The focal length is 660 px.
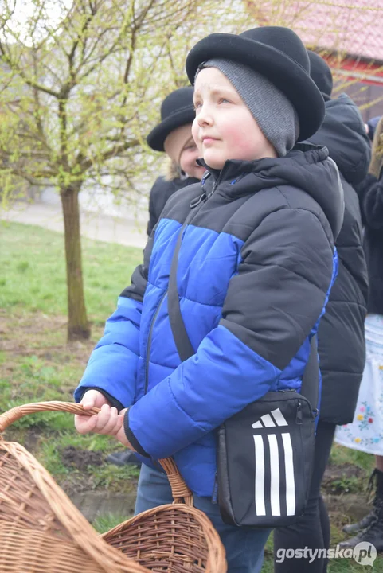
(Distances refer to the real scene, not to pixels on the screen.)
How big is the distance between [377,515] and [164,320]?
1813mm

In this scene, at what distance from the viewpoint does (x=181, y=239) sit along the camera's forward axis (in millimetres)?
1634

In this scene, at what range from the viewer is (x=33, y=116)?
4469 millimetres

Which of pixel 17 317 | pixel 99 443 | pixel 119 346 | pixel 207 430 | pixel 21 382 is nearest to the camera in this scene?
pixel 207 430

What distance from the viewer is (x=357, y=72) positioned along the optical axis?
5.22 m

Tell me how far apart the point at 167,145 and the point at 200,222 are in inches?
49.6

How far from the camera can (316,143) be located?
2.24 meters

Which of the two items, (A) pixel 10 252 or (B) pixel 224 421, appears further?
(A) pixel 10 252

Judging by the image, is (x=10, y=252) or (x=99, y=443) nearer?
(x=99, y=443)

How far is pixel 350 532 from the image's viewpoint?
2938mm

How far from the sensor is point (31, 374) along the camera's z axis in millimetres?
4543

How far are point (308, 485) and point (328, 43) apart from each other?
4425mm

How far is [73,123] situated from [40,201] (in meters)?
11.8

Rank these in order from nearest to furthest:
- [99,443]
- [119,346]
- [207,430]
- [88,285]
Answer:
[207,430]
[119,346]
[99,443]
[88,285]

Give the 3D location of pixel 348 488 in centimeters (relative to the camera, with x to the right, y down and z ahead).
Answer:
(80, 103, 335)

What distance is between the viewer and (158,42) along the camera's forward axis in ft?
13.5

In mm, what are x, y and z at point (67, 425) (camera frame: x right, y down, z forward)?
(-721, 807, 3807)

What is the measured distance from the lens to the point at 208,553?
4.52 ft

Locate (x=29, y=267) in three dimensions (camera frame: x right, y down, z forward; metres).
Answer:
(-2.11, -0.24, 8.56)

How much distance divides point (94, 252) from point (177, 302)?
915 centimetres

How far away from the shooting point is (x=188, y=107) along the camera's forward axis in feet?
8.68

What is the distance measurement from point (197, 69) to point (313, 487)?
1.35 metres
